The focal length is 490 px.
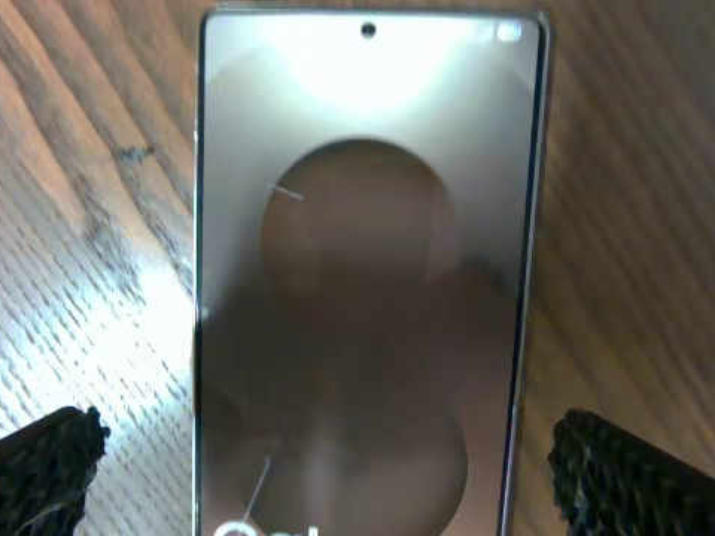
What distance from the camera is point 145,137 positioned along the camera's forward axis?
4.59 inches

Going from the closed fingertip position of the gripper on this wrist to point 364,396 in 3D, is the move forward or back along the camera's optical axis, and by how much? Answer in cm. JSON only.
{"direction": "forward", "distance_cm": 2.4}

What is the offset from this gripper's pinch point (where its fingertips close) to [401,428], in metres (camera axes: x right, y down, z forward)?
(0.018, 0.006, 0.026)

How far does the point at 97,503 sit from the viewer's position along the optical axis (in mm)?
127

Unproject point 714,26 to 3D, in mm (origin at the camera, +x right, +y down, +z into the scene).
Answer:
(83, -57, 118)

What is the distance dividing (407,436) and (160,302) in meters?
0.071

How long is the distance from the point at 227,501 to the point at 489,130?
112 millimetres

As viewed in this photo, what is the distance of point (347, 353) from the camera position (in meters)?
0.117

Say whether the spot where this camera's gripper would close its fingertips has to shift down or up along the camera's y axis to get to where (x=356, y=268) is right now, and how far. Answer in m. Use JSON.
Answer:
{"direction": "up", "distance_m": 0.034}

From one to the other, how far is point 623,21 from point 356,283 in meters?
0.088

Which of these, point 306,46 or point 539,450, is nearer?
point 306,46

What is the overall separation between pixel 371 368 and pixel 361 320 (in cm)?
1.2

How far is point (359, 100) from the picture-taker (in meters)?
0.110

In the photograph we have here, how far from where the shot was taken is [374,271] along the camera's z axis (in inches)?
4.56

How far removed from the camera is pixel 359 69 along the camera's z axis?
0.109m

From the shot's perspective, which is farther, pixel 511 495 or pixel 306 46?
pixel 511 495

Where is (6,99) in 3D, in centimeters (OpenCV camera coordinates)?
(-8.8, -4.2, 11.4)

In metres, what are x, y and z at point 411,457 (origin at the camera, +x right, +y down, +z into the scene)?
(0.013, 0.048, 0.122)

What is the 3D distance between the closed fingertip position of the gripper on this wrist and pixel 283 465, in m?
0.032

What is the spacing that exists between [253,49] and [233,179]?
2.9cm

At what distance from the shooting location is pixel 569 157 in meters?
0.120

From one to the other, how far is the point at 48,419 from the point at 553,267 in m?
0.115

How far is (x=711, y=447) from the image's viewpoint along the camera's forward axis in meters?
0.130

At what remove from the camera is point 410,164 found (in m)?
0.113
